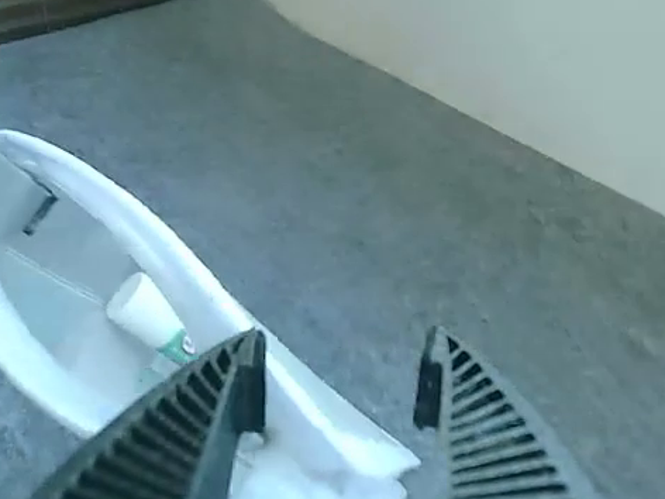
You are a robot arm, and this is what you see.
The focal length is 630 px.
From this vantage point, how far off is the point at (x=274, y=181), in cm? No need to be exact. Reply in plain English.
The camera is separated from the point at (x=274, y=181) by 46 centimetres.
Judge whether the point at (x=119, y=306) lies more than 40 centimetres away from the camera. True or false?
False
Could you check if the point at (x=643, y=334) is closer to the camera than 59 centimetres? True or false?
True
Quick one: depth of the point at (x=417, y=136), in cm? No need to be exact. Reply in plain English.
The point at (x=417, y=136) is at a depth of 51 centimetres.
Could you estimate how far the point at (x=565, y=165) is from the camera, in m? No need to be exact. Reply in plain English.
The z-distance from the camera to the point at (x=565, y=165) is 0.50 metres.
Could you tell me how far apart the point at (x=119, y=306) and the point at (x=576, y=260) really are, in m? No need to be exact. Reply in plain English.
Measured in 3D, the distance from the point at (x=119, y=306) to the point at (x=576, y=260) is 0.32 metres.
